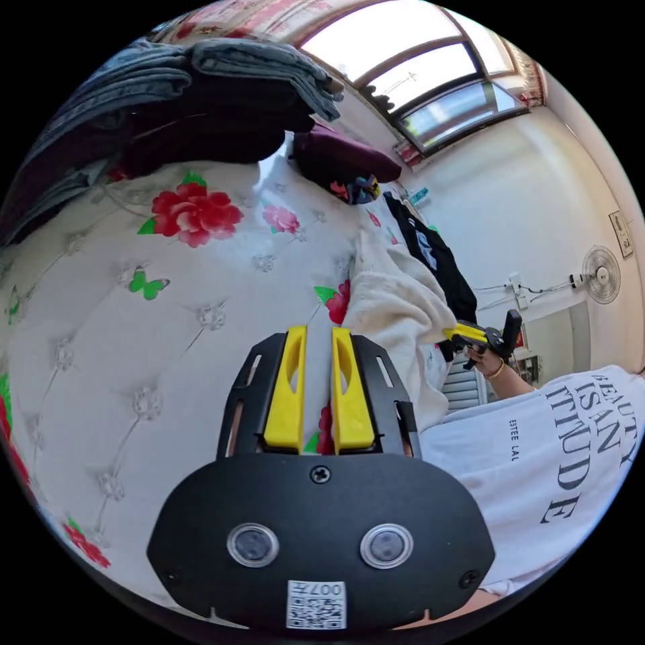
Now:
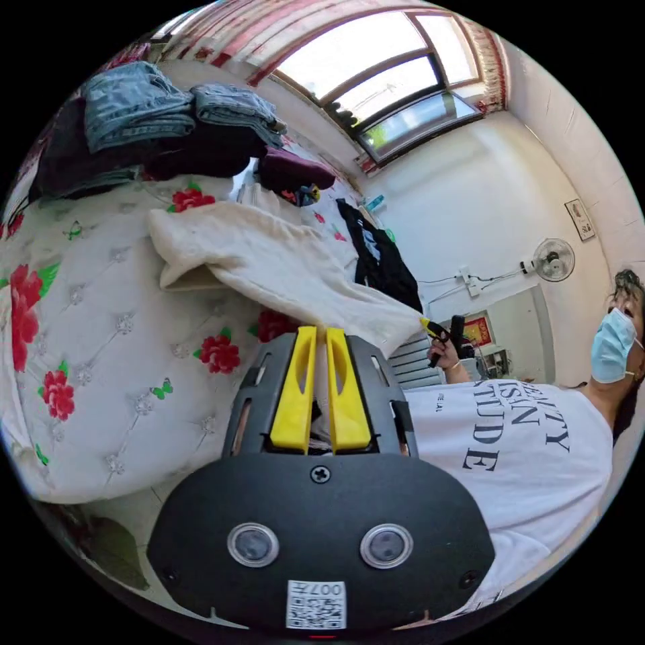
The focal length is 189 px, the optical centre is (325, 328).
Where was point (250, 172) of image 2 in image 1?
[283, 157]
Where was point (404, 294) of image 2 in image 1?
[462, 311]
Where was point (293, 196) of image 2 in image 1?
[345, 191]
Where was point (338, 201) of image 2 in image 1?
[385, 195]
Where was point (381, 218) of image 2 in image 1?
[425, 213]
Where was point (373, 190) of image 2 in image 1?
[416, 182]
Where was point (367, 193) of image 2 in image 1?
[410, 185]
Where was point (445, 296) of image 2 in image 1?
[492, 306]
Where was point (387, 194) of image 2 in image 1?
[432, 187]
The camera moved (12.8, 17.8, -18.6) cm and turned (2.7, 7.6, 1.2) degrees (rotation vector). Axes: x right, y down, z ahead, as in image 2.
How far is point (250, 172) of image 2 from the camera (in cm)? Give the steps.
Match in image 1: (283, 157)
Lens distortion: too large to triangulate
Estimated depth ≈ 61.9 cm
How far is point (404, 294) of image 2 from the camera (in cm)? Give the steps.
Match in image 1: (462, 311)
Lens distortion: too large to triangulate
Estimated depth ≈ 119.5 cm
